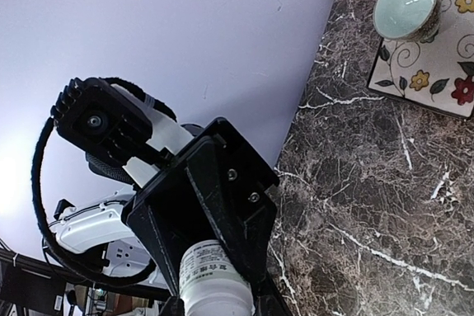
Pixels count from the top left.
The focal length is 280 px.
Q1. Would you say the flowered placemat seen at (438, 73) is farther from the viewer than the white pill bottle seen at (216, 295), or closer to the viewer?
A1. farther

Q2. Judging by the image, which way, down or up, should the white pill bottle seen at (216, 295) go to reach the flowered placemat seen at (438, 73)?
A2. up

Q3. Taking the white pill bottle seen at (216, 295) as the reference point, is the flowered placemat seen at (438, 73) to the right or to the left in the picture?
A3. right

